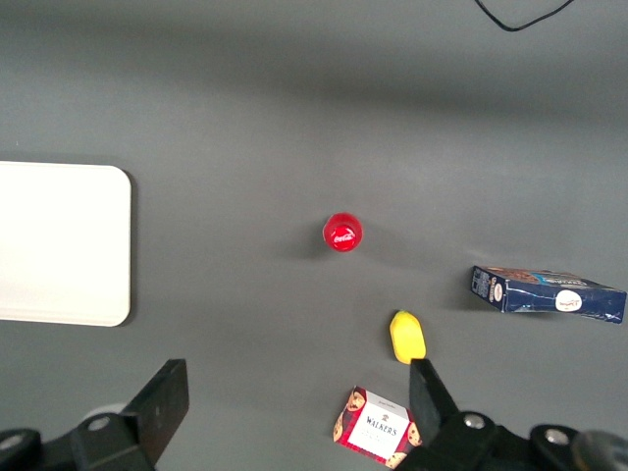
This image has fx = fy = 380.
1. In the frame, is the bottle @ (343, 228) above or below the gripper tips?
Above.
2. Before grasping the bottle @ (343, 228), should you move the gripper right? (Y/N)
Y.
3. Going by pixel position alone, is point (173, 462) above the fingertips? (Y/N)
N.
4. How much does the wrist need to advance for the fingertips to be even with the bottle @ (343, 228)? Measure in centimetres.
32.6
